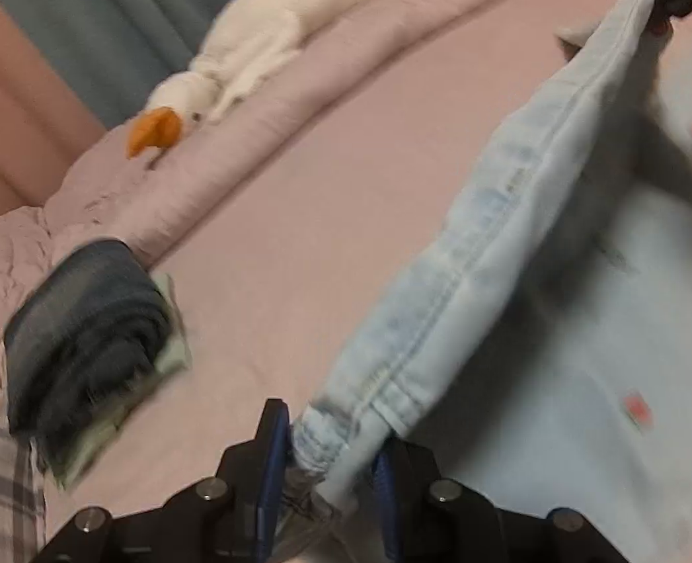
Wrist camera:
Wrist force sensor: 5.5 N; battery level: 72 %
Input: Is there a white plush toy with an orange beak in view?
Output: Yes, there is.
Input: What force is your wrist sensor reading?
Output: My wrist force sensor reads 5.5 N.
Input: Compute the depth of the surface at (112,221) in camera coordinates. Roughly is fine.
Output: About 520 millimetres
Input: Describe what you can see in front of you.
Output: My gripper is holding the edge of a light blue denim garment over a pink bed, with folded clothes on the left and a white plush toy with an orange beak at the back.
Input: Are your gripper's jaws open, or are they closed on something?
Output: They are closed on a piece of light blue denim fabric.
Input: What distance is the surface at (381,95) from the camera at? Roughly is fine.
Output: About 523 millimetres
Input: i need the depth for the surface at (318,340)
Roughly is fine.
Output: About 298 millimetres
